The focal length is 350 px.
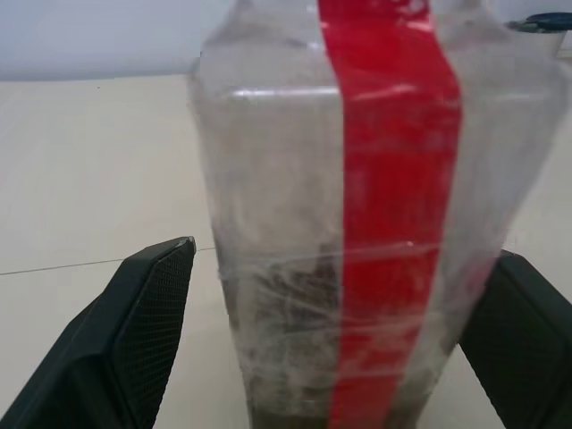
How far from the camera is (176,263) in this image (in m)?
0.08

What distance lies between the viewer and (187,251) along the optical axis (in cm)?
9.4

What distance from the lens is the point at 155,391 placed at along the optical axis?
2.72 inches

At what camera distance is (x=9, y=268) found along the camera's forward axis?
0.669 feet

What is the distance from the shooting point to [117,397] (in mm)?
59

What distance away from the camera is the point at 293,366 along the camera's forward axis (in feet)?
0.22

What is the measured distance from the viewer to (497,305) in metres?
0.07

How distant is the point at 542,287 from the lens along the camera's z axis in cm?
6.7

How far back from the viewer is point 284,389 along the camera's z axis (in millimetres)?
71
